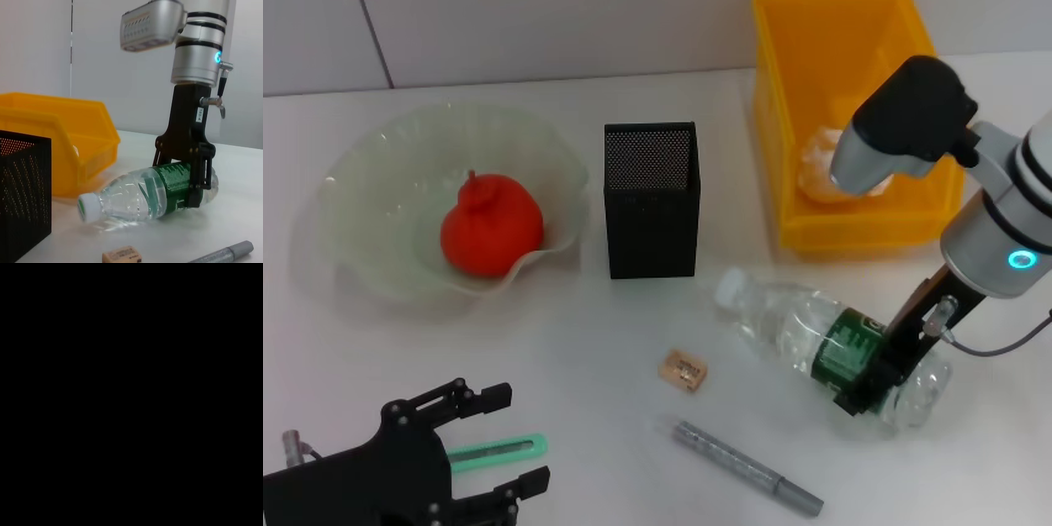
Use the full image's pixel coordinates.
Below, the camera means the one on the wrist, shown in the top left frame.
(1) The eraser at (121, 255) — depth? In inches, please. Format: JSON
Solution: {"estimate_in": 12.8}
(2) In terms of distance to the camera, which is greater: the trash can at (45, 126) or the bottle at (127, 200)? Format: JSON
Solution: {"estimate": "trash can"}
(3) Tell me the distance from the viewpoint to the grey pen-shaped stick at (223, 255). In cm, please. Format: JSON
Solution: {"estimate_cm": 33.2}
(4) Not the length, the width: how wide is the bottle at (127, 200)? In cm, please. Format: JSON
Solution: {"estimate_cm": 5.7}
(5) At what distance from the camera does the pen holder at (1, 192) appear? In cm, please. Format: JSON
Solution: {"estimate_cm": 30.3}
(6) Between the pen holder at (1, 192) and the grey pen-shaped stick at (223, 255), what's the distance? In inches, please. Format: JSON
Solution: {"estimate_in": 8.7}
